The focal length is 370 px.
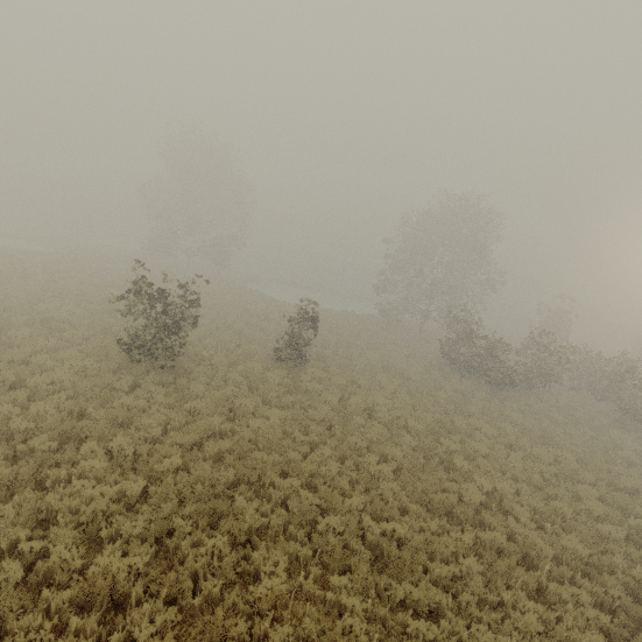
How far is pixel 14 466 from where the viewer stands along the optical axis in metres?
7.27

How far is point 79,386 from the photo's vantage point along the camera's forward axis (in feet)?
34.4

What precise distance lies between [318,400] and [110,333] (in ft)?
32.9

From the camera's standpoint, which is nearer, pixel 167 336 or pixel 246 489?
pixel 246 489

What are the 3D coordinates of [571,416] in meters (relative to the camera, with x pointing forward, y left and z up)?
(21.48, -13.60, -5.14)

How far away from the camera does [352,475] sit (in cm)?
1043

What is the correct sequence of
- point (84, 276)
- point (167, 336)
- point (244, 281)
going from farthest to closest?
point (244, 281)
point (84, 276)
point (167, 336)

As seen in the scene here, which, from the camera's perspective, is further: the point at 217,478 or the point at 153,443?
the point at 153,443

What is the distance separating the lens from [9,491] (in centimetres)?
690

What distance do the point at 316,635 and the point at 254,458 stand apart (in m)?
4.56

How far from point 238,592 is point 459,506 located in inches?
252

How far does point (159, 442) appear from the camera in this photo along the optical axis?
389 inches

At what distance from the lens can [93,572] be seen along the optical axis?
236 inches

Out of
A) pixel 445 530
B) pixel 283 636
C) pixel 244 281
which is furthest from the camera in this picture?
pixel 244 281

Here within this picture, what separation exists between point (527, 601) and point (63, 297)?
944 inches

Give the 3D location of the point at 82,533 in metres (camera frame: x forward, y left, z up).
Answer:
(6.37, 4.11, -3.62)

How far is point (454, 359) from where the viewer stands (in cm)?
2590

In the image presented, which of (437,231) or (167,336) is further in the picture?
(437,231)

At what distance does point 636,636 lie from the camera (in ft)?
23.5

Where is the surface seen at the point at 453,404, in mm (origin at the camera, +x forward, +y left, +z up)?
(17938, -6114, -3844)
